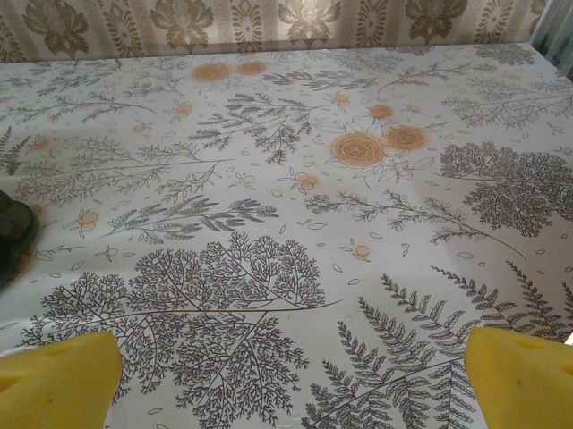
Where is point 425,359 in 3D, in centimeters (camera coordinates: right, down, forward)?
(6.4, 6.9, 16.3)

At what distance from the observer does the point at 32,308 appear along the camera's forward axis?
0.608 ft

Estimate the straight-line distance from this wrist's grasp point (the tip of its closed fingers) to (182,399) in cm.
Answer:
9.2

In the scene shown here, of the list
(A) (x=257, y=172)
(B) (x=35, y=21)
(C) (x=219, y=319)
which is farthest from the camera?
(B) (x=35, y=21)

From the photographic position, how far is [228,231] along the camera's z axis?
0.217m

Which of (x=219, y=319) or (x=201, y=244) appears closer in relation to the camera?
(x=219, y=319)

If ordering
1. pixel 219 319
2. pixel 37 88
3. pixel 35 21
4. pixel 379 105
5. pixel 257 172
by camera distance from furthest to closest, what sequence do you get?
pixel 35 21, pixel 37 88, pixel 379 105, pixel 257 172, pixel 219 319

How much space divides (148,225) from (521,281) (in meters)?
0.221

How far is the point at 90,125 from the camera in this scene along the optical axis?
0.295 metres

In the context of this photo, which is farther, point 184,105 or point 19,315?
point 184,105

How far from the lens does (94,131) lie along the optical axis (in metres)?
0.289

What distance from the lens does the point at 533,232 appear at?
0.210m

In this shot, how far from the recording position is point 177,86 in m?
0.334

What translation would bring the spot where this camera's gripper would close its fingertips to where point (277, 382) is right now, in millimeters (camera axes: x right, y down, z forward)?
(-6, 41, 65)

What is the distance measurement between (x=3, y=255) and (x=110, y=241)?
5.4 cm

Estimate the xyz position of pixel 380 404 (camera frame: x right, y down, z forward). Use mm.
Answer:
(40, 83, 151)

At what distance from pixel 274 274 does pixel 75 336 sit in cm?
10.7

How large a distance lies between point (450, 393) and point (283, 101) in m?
0.252

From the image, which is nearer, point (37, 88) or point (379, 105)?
point (379, 105)

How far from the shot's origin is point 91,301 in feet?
0.614

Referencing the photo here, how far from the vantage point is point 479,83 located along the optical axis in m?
0.324

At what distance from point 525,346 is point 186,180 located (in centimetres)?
21.8

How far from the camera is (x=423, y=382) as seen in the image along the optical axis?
0.514ft

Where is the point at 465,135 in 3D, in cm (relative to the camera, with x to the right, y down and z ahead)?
(13.9, -6.2, 27.4)

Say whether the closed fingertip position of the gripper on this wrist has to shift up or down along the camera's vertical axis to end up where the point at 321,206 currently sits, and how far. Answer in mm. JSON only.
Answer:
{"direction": "up", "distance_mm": 41}

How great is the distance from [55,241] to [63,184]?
54 mm

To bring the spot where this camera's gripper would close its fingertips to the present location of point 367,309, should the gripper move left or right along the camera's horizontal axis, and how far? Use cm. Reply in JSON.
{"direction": "right", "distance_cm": 3.9}
